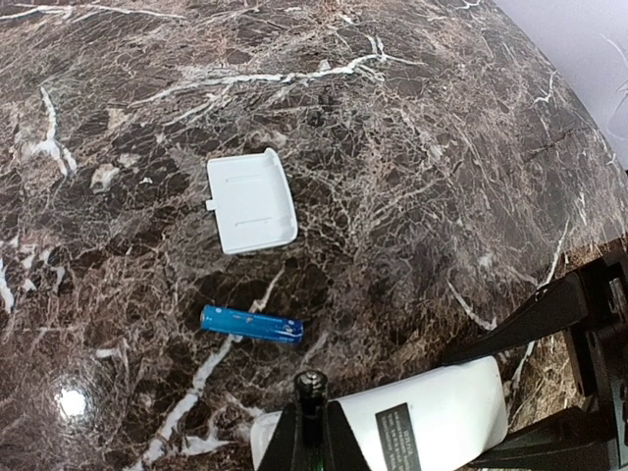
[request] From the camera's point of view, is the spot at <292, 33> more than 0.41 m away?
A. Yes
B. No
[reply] B.
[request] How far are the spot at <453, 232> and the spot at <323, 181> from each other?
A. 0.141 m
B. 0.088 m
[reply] B.
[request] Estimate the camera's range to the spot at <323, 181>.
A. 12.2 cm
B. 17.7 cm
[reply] B.
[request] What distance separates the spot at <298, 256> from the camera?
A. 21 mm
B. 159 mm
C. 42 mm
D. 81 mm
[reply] B.
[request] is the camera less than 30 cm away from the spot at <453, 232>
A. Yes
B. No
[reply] A.
